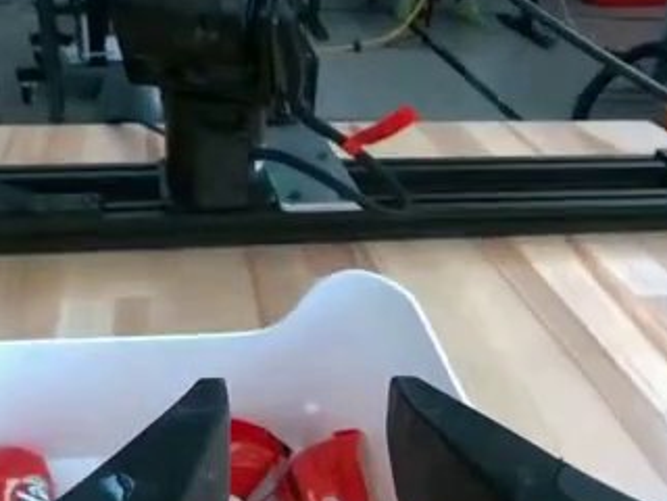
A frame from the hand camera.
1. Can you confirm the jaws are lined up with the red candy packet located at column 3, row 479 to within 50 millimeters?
no
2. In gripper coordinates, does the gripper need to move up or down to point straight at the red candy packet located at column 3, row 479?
down
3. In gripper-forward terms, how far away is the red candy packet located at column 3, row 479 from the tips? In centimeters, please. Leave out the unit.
9.6
